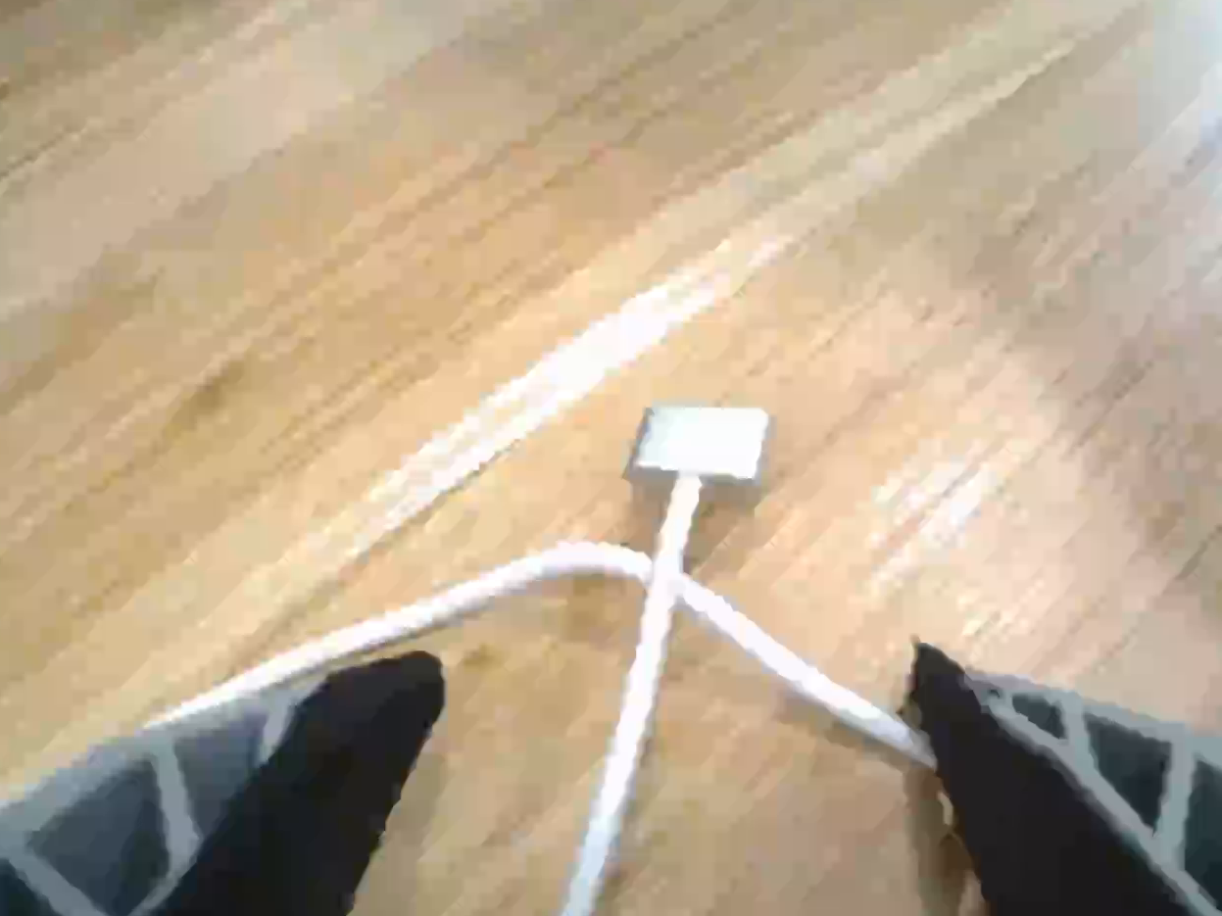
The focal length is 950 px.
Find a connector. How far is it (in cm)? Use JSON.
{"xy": [701, 443], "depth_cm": 13.9}
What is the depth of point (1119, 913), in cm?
7.6
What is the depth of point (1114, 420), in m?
0.136
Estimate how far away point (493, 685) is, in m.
0.130
